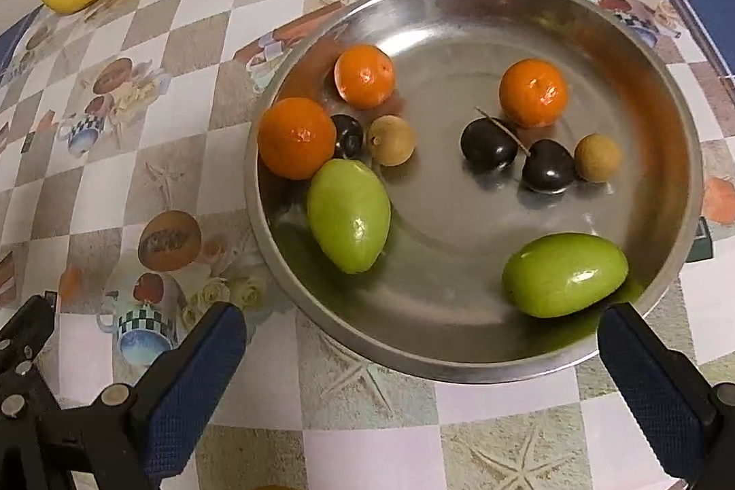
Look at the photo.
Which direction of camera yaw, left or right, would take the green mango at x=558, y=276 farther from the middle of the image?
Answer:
left
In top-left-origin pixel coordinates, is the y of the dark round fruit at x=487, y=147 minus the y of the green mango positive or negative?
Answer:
negative
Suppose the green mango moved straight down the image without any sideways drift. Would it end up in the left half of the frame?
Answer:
no
